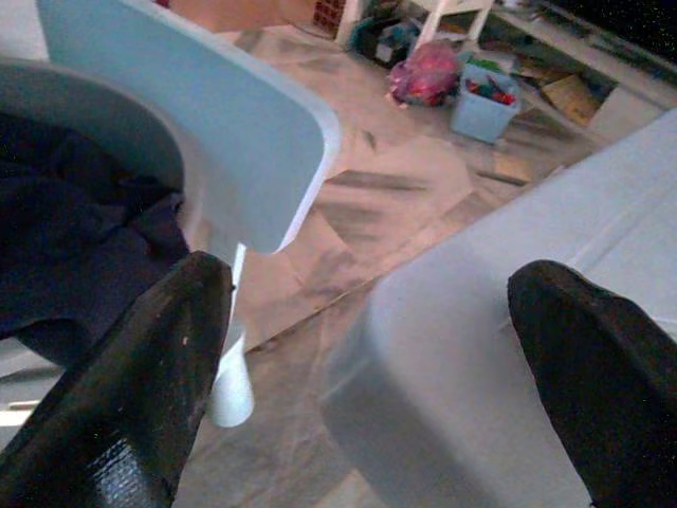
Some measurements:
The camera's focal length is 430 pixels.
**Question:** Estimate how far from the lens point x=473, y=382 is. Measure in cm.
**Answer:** 9.9 cm

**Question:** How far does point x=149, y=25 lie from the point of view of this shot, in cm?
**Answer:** 41.9 cm

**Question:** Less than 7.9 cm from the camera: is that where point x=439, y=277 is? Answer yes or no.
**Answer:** no

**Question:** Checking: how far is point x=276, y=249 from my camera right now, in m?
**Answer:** 0.478 m

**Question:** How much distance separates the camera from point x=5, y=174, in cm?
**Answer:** 34.6 cm

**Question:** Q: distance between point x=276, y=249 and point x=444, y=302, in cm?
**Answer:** 38.2 cm

